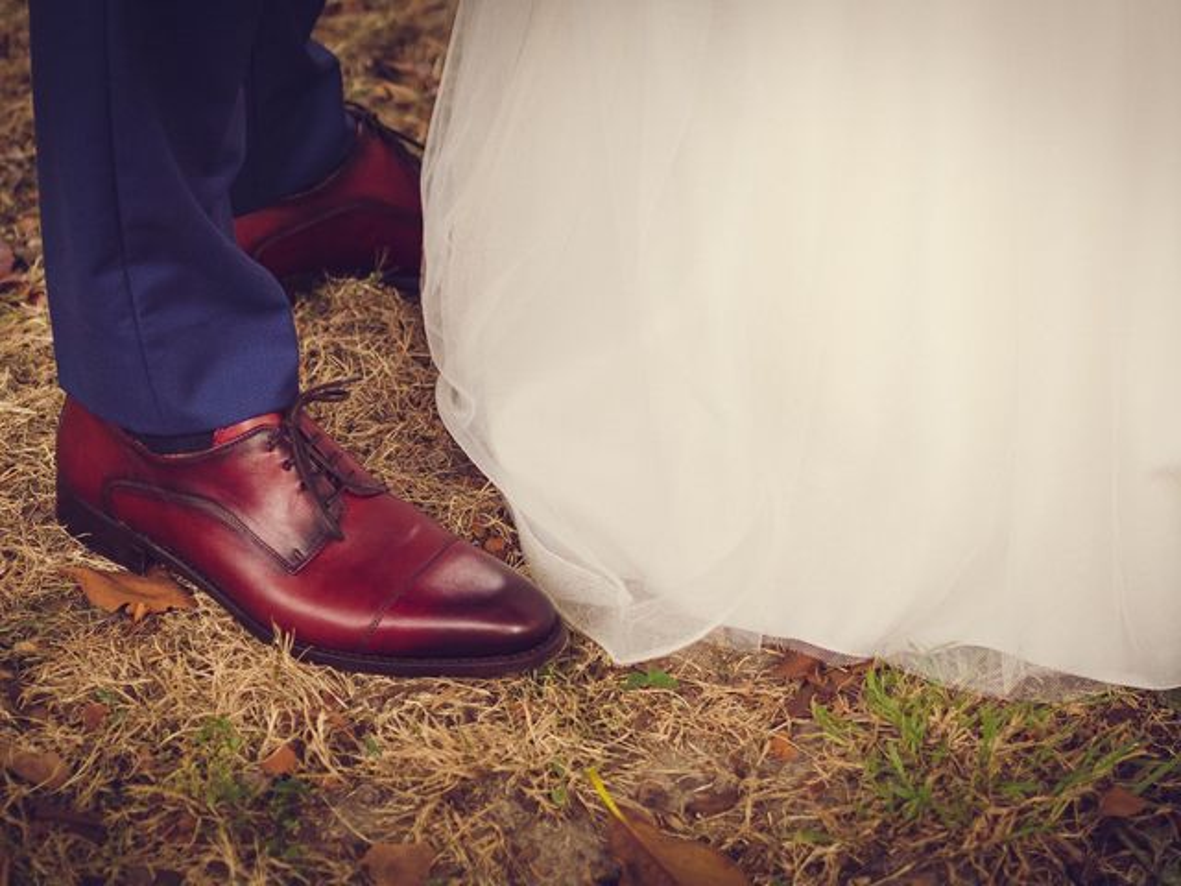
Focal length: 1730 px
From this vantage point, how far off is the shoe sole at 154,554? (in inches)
~36.5 in

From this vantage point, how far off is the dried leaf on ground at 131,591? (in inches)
~36.7 in

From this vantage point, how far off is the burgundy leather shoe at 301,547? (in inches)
~34.8 in

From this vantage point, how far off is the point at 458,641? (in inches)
~34.5 in

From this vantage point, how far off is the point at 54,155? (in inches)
~31.6 in

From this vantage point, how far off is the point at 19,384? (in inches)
~42.8 in

